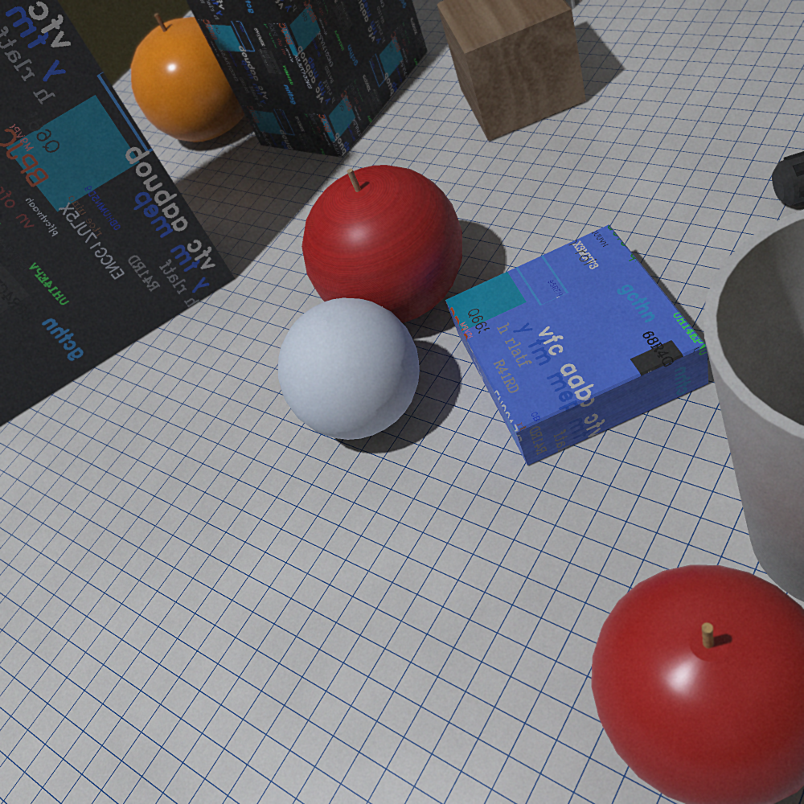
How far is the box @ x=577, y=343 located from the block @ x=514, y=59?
17.4 centimetres.
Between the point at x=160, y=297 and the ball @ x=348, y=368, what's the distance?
15.8 centimetres.
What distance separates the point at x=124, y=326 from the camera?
43.3 centimetres.
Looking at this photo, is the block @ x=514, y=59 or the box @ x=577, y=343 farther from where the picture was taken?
The block.
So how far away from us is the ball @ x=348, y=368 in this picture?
31.8 centimetres.
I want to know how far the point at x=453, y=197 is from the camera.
43.5 centimetres.
